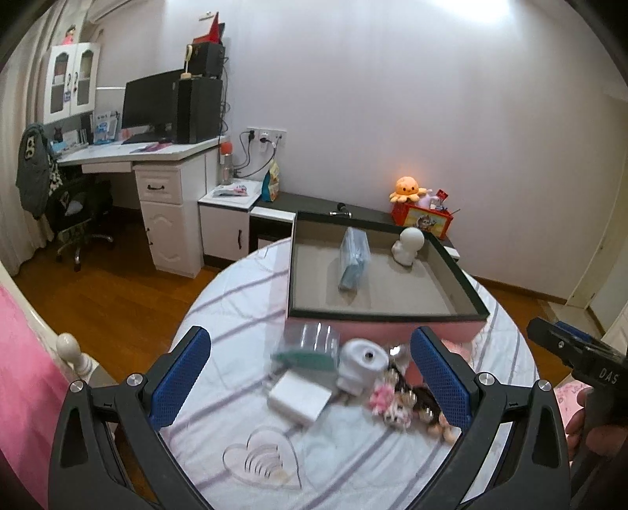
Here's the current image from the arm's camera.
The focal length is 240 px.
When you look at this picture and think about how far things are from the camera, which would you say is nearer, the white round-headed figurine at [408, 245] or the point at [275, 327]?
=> point at [275, 327]
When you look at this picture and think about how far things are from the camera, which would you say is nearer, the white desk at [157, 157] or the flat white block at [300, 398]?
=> flat white block
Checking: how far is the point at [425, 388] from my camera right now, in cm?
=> 18.8
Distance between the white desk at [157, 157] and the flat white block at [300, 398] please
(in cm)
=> 111.7
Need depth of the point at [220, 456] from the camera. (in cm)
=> 14.3
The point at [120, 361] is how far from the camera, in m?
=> 0.764
